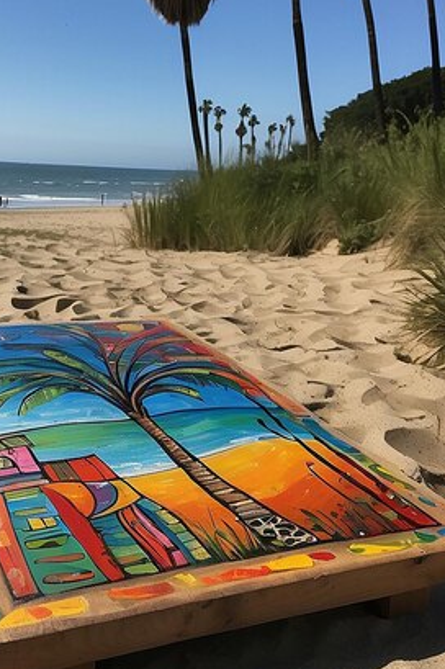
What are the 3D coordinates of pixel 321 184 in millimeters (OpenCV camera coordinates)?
(1053, -1610, 7770)

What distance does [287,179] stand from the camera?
802 centimetres

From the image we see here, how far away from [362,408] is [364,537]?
4.40 ft

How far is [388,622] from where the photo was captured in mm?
1798

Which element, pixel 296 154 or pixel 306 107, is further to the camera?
pixel 306 107

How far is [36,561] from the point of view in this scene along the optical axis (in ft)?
4.99

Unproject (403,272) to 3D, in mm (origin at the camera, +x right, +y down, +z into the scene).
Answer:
(1351, -468, 5503)

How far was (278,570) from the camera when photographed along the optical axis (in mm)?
1583

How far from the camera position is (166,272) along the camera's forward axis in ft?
19.9

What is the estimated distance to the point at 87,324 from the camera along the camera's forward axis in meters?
3.23

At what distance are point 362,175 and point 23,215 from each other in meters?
21.3

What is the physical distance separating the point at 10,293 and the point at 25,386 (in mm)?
2685

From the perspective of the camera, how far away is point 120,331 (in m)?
3.14

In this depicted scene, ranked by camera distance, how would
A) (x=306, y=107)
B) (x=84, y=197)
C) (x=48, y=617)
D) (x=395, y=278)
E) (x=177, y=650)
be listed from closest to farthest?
(x=48, y=617), (x=177, y=650), (x=395, y=278), (x=306, y=107), (x=84, y=197)

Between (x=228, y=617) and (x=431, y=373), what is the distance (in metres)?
2.27

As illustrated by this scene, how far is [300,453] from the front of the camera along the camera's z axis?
2.13 meters

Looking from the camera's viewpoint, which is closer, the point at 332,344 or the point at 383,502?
the point at 383,502

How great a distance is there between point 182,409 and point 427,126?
640cm

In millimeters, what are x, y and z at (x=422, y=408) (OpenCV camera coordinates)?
(852, 312, 3151)

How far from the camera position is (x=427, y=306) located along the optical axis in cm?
387

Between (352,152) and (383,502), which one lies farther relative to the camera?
(352,152)

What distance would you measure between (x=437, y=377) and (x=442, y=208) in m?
2.27

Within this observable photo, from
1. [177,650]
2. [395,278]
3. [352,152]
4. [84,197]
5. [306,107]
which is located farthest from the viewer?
[84,197]
